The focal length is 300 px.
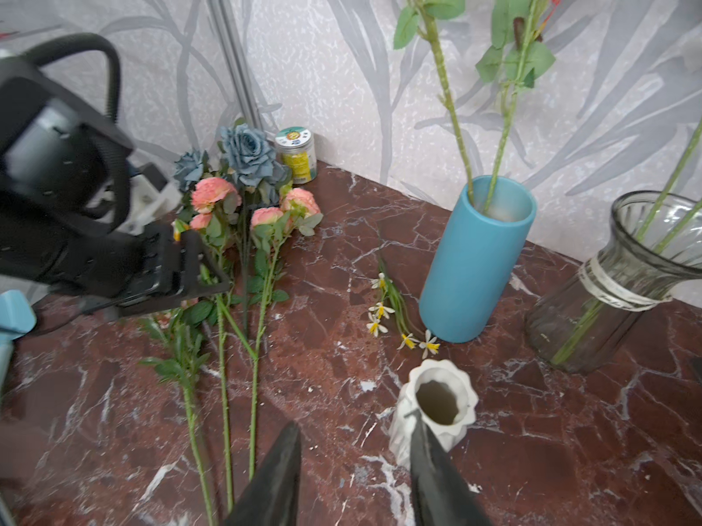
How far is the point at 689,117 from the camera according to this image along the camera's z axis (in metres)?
0.359

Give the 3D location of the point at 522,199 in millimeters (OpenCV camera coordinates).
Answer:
(177, -61, 303)

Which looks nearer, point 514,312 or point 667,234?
point 667,234

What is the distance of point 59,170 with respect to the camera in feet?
0.617

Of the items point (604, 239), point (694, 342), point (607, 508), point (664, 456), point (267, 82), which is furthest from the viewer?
point (267, 82)

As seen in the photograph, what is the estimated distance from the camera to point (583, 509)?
316 millimetres

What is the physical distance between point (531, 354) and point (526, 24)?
369mm

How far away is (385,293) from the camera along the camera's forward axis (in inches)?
18.72

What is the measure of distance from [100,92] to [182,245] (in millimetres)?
460

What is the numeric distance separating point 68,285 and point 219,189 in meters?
0.302

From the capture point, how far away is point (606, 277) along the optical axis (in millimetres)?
298

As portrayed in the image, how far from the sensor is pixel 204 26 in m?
0.628

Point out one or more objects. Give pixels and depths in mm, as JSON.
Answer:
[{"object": "small white ribbed vase", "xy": [436, 400], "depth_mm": 254}]

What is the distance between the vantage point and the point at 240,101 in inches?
29.56

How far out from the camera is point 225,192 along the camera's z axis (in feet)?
1.653

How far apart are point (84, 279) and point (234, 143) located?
0.346 meters

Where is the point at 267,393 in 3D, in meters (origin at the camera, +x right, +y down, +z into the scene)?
(-0.113, 0.166, 0.404)

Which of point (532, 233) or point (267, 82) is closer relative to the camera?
point (532, 233)
